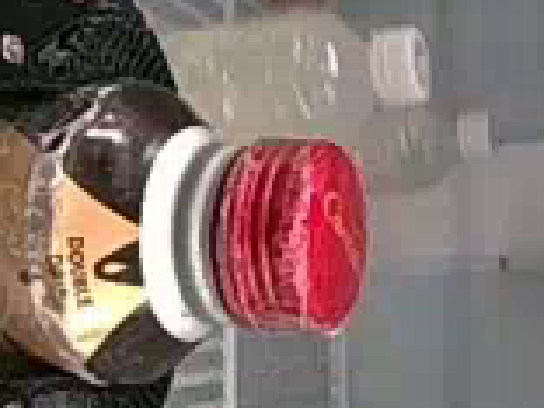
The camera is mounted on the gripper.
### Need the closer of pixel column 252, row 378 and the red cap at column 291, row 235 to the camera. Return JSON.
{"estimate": "red cap at column 291, row 235"}

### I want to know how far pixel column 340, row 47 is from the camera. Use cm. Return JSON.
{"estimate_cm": 30.6}

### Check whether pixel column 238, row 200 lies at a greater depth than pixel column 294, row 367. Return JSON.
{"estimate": false}

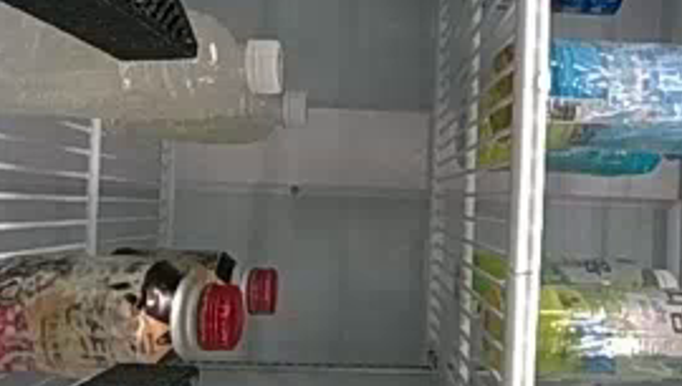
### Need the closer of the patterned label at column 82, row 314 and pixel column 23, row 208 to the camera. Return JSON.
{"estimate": "patterned label at column 82, row 314"}

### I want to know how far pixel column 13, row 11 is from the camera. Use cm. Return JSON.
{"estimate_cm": 29.8}

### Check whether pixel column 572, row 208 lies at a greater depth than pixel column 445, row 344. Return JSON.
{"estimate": true}

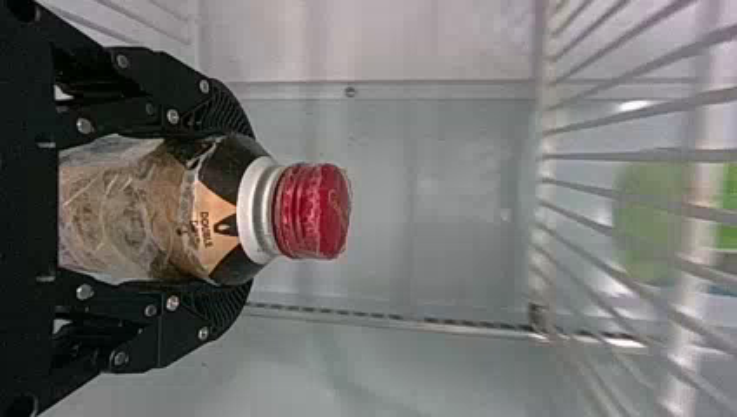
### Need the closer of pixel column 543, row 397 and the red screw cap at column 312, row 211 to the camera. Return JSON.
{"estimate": "red screw cap at column 312, row 211"}

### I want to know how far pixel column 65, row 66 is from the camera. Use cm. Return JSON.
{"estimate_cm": 10.4}

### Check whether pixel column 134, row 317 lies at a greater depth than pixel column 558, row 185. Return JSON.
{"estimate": false}

